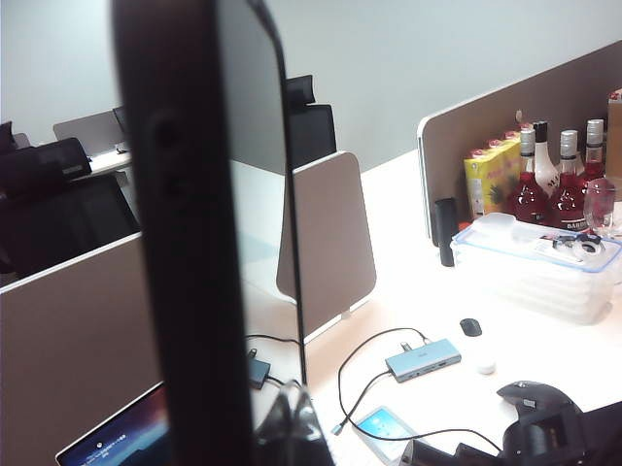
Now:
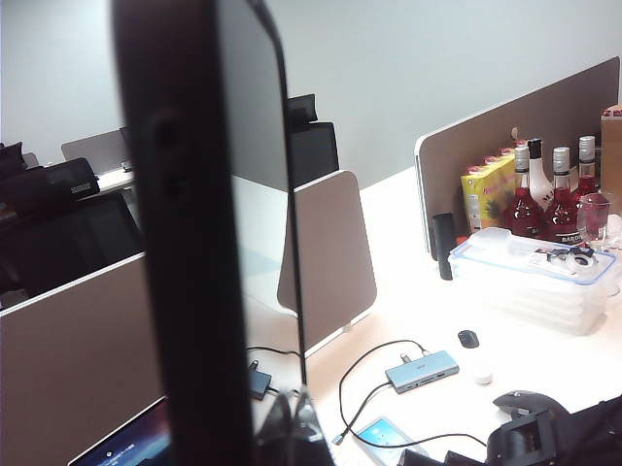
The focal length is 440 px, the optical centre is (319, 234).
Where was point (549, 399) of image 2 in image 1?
[556, 390]
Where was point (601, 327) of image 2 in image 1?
[606, 316]
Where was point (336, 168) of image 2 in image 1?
[335, 150]
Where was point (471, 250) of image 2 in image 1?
[474, 236]
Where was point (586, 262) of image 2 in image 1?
[593, 249]
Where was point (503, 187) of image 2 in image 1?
[507, 172]
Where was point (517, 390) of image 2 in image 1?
[522, 381]
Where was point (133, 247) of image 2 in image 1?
[127, 230]
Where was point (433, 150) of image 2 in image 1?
[435, 133]
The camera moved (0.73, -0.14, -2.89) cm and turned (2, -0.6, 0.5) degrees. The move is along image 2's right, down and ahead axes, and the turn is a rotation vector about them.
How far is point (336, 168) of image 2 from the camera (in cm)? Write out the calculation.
Match in image 1: (335, 150)
Lens distortion: small
Corrected for the turn = (335, 150) rotated by (-2, 0.6, -0.5) degrees = (339, 166)
Parallax in x = 339 - 336 = 3 px, too small to triangulate
Depth ≈ 266.6 cm
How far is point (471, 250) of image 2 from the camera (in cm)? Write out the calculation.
Match in image 1: (474, 236)
Lens distortion: small
Corrected for the turn = (474, 236) rotated by (-2, 0.6, -0.5) degrees = (479, 250)
Parallax in x = 479 - 471 = 8 px, too small to triangulate
Depth ≈ 95.0 cm
